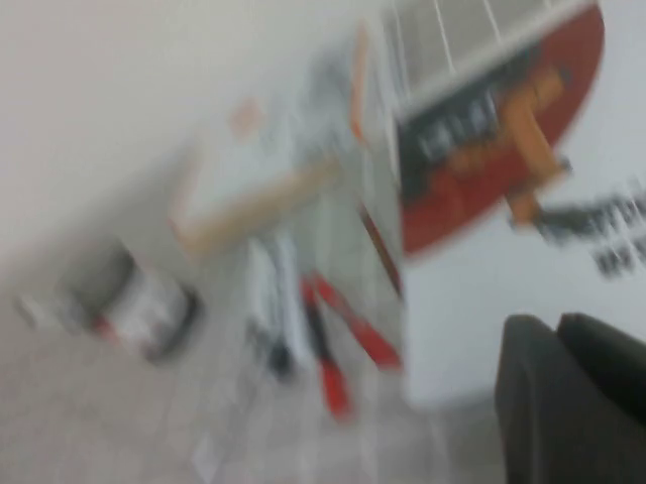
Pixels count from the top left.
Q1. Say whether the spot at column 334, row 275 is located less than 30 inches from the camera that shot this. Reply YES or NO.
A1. YES

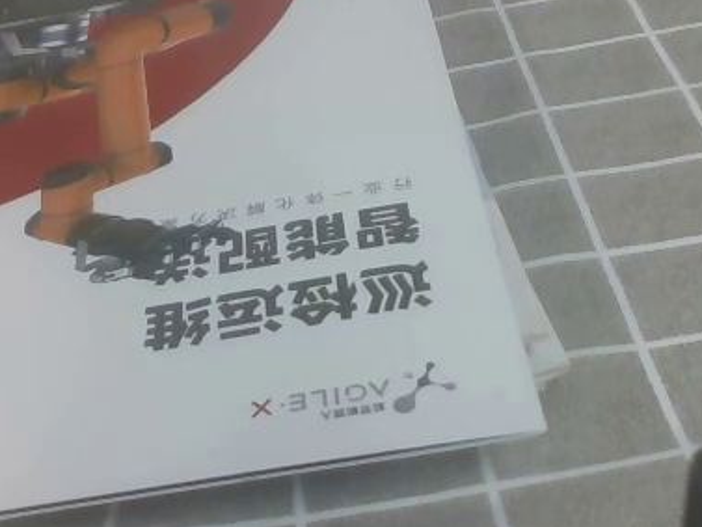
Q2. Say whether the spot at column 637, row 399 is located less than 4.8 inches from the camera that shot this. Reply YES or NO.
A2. NO

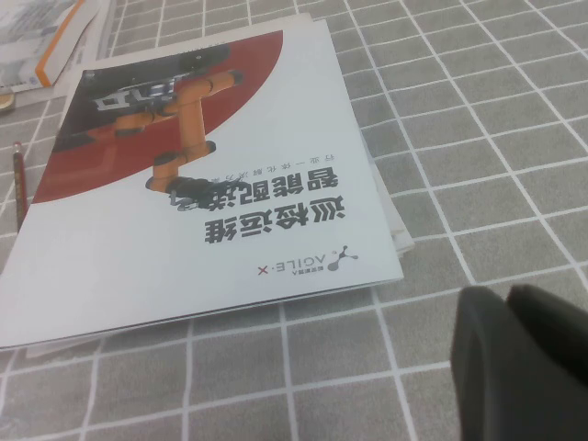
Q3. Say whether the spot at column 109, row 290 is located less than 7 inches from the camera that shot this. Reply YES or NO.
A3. NO

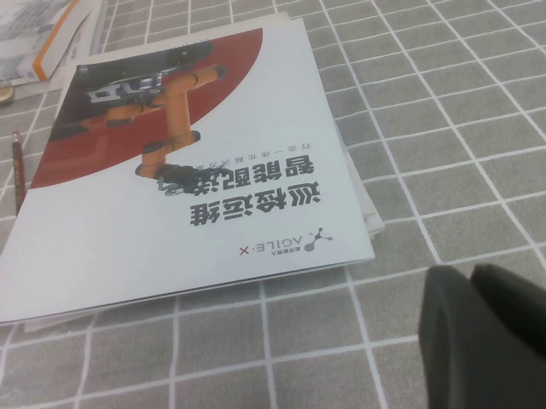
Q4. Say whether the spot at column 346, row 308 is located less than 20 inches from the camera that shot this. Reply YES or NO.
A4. YES

